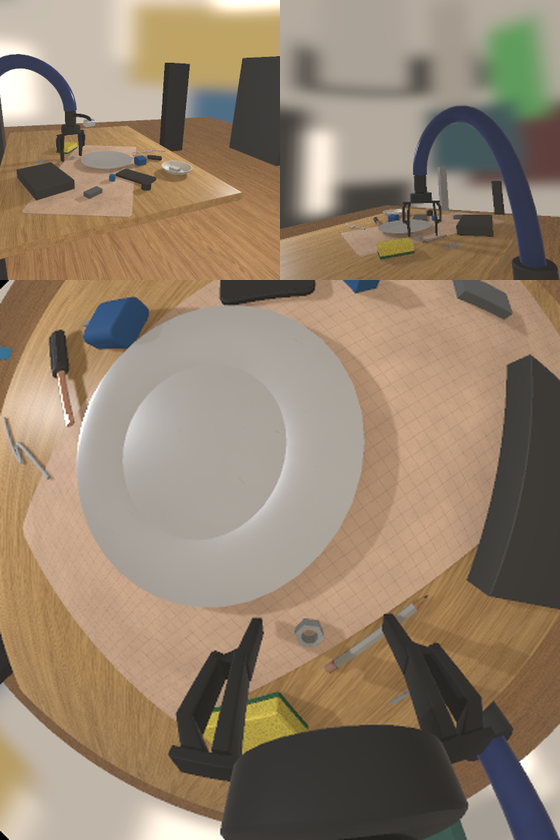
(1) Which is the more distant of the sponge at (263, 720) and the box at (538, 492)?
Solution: the sponge
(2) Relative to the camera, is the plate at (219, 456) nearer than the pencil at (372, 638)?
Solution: yes
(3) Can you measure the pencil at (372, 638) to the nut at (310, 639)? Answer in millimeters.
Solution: roughly 49 mm
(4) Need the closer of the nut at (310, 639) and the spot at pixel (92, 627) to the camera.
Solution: the nut at (310, 639)
